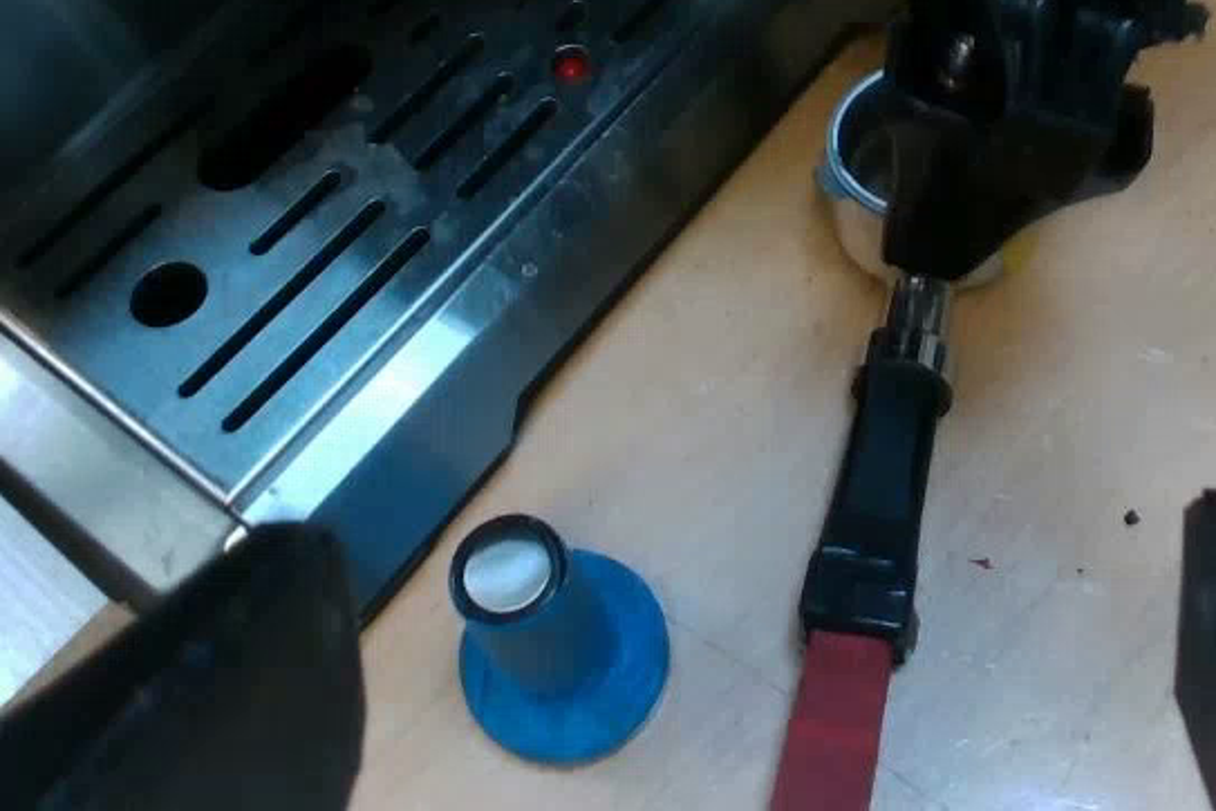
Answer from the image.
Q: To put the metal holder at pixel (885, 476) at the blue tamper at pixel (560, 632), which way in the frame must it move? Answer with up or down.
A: down
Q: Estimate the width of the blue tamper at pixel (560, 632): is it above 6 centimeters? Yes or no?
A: no
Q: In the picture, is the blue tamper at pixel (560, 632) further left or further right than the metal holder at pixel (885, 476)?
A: left
